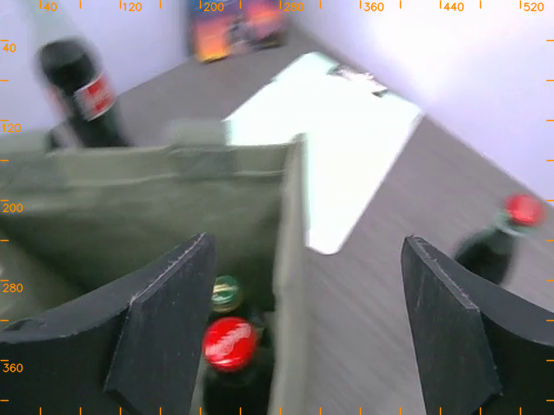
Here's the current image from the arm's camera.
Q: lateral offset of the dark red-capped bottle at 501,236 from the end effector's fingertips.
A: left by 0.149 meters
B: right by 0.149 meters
B
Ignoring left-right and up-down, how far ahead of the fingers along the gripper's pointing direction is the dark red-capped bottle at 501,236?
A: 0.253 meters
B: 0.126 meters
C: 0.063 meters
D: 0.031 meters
B
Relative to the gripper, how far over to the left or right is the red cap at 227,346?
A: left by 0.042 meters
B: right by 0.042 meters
A
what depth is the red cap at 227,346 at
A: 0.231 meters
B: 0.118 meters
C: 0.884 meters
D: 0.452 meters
A
